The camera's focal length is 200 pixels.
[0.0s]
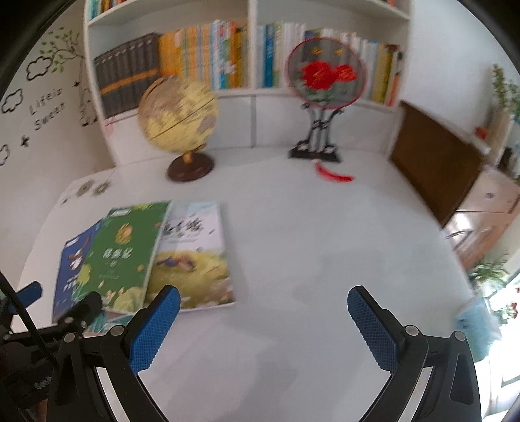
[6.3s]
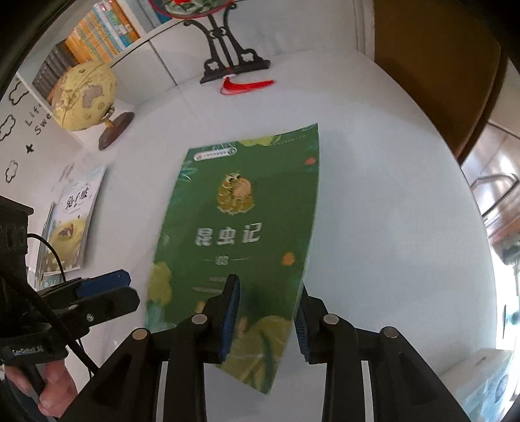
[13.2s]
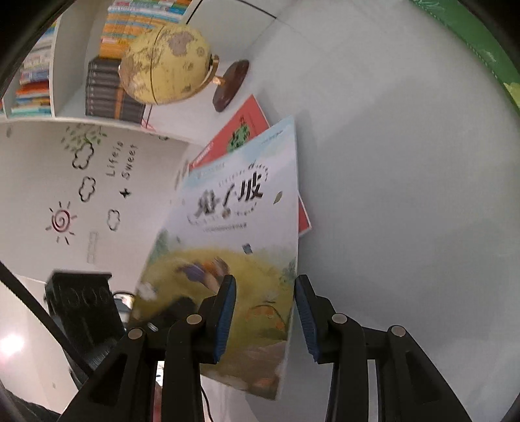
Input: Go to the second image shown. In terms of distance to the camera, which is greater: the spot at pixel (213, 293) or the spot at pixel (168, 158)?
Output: the spot at pixel (168, 158)
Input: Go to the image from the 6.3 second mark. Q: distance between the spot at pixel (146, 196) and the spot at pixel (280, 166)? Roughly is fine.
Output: 18 cm
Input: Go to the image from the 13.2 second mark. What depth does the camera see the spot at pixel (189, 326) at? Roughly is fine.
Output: 7 cm
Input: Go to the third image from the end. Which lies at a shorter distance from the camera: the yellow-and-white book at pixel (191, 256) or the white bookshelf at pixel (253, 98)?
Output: the yellow-and-white book
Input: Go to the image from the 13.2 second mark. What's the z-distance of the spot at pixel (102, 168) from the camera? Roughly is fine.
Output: 132 cm
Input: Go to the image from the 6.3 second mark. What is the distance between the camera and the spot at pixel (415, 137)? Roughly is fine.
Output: 17 cm
